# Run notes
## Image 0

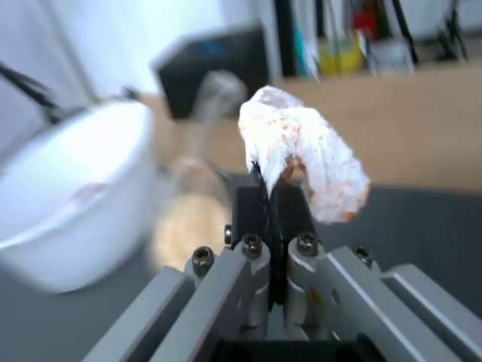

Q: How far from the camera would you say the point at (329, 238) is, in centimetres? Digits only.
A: 25.7
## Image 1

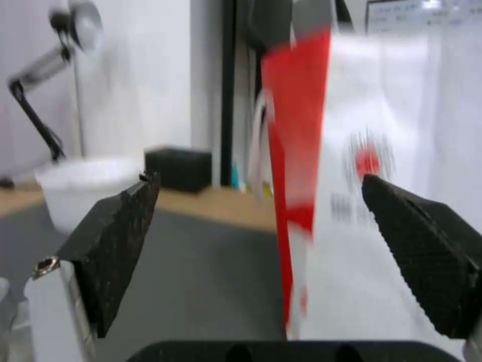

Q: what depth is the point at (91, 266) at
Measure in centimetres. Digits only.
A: 7.0
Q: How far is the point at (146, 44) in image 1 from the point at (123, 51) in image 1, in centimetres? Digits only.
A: 11.2
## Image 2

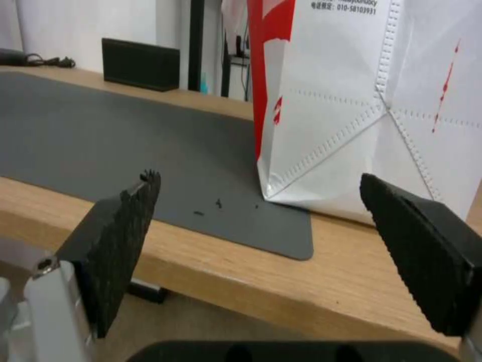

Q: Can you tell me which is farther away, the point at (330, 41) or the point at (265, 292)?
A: point at (330, 41)
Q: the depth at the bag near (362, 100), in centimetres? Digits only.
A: 23.3
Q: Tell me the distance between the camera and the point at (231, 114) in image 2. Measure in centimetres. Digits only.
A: 60.9
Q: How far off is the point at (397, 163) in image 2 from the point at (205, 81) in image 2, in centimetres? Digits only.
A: 106.8
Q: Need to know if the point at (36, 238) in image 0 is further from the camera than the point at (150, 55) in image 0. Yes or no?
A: No.
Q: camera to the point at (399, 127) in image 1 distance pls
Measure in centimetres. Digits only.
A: 21.9
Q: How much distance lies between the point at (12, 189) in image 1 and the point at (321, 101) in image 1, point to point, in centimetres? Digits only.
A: 97.2
